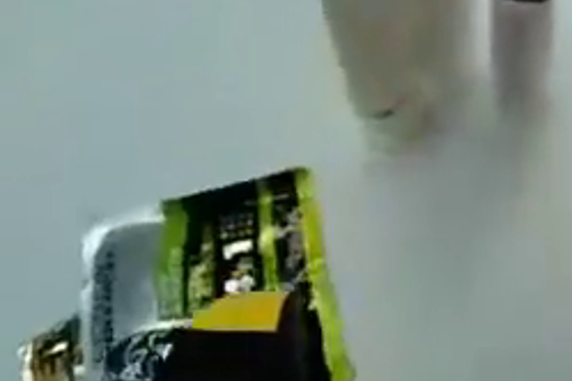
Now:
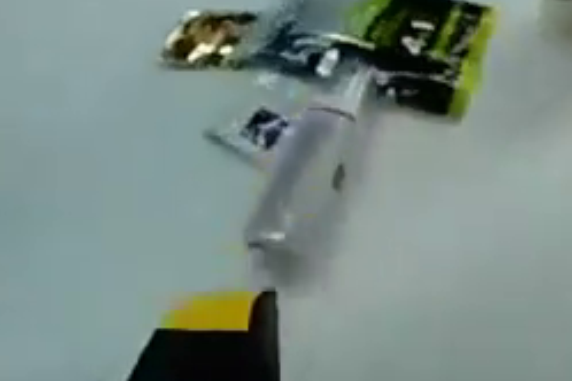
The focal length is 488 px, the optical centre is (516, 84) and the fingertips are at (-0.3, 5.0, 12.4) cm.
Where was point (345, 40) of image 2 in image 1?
[169, 326]
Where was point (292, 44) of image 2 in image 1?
[125, 358]
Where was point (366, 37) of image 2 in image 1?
[187, 309]
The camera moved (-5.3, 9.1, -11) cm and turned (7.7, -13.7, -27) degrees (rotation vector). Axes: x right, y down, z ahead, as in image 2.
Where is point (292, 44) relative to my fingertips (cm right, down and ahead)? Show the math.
In image 1: (125, 358)
Lens distortion: too large to triangulate
Depth by eye ≈ 29.9 cm
Right of the camera ≈ -14.9 cm
Down from the camera ≈ -2.6 cm
From the fingertips = (right, down, depth) - fingertips = (-14.9, -2.6, 29.9) - (-0.3, 5.0, 12.4) = (-14.6, -7.6, 17.5) cm
Between the fingers? no
